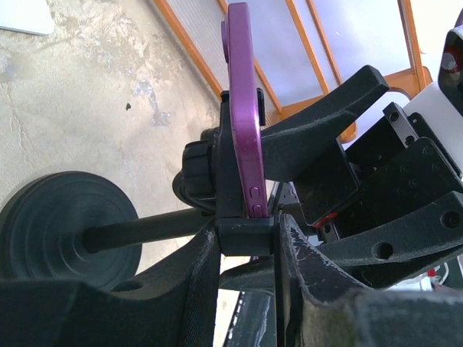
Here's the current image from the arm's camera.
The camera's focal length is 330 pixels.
Based on the photo, the length of the purple-edged phone is estimated at 7.9 centimeters.
Relative to the camera, the purple-edged phone sits at a depth of 11.5 centimeters.
